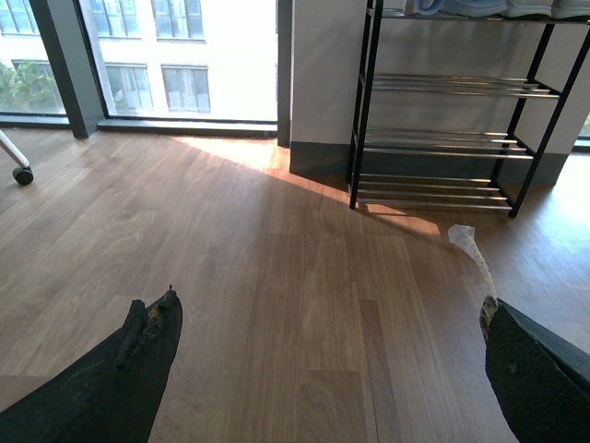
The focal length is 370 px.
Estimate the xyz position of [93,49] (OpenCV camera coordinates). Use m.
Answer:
(-0.856, -0.755, 1.551)

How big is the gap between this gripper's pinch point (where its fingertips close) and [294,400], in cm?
57.2

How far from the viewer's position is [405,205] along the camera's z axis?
114.1 cm

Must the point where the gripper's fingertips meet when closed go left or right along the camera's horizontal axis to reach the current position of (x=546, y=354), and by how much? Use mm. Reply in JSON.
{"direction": "right", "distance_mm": 43}

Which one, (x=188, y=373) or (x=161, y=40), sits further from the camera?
(x=161, y=40)

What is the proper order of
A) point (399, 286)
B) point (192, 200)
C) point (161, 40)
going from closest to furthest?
1. point (399, 286)
2. point (192, 200)
3. point (161, 40)

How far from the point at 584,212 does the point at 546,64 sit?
0.46 metres

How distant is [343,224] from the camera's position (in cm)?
103.9

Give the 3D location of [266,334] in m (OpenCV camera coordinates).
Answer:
(-0.054, 0.209, 0.714)

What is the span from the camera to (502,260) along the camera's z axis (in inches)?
35.61

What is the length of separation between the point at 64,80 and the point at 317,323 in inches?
58.29

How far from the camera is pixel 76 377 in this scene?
66 mm

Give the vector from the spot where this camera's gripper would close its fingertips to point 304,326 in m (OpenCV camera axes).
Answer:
(0.011, 0.176, 0.629)

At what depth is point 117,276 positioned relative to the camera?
33.27 inches

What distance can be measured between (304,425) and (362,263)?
0.42m

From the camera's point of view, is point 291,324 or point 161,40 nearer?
point 291,324

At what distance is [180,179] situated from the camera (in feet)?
4.22

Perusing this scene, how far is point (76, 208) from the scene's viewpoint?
3.646ft

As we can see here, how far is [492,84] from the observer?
1065mm

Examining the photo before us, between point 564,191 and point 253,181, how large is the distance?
1.05m

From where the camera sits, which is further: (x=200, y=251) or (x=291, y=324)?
(x=200, y=251)

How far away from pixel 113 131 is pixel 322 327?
4.756ft

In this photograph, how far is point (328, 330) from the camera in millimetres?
723

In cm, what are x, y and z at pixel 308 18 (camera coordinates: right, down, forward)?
(3.8, -58.3, 102.6)

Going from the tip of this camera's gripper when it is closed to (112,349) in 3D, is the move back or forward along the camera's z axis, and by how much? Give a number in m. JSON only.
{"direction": "back", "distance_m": 0.029}

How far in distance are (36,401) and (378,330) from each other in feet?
2.35

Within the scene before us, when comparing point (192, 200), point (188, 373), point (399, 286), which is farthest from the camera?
point (192, 200)
